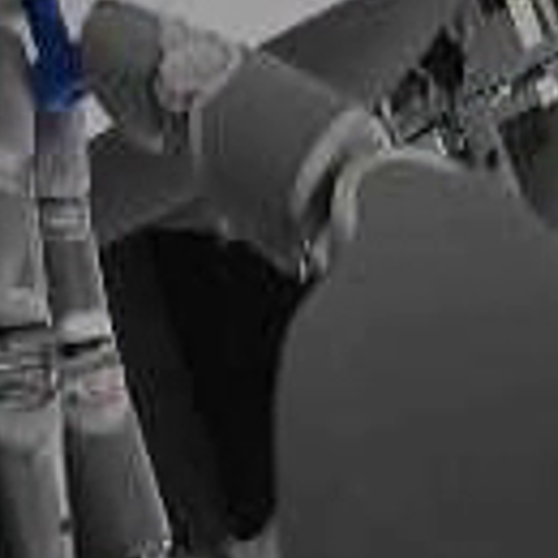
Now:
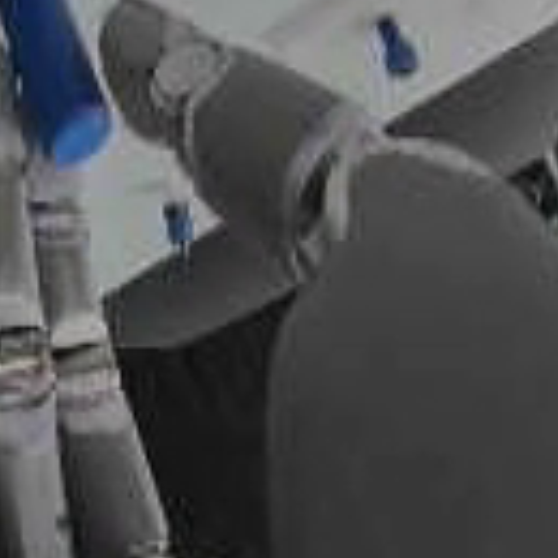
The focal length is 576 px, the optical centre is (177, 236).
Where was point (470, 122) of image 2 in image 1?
hidden
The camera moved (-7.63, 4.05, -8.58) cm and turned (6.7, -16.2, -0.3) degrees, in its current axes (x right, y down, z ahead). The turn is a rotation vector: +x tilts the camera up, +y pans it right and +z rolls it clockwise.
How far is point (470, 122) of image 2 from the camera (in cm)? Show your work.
Same point in image 1: hidden, so can't triangulate
Depth ≈ 41.6 cm
